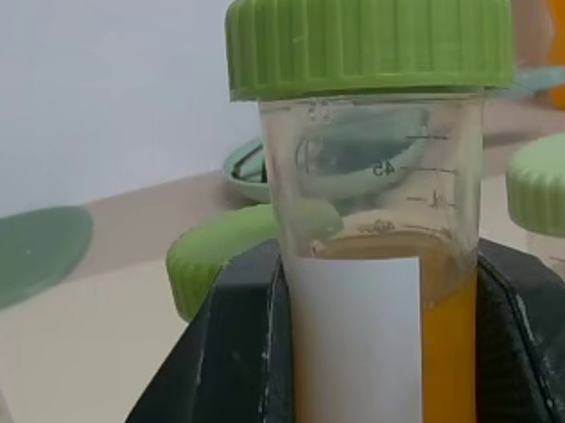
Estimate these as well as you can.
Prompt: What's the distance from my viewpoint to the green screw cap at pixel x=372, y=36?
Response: 7 cm, roughly.

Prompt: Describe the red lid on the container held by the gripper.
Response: The lid is green, not red.

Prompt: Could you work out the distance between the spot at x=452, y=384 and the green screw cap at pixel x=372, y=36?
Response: I'd say 4 cm.

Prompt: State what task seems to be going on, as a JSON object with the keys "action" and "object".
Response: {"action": "gripping or handling", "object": "capped specimen container with orange contents"}

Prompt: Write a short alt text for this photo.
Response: Black gripper holding a green-capped specimen cup

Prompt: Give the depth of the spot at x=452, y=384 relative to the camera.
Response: Depth: 8 cm.

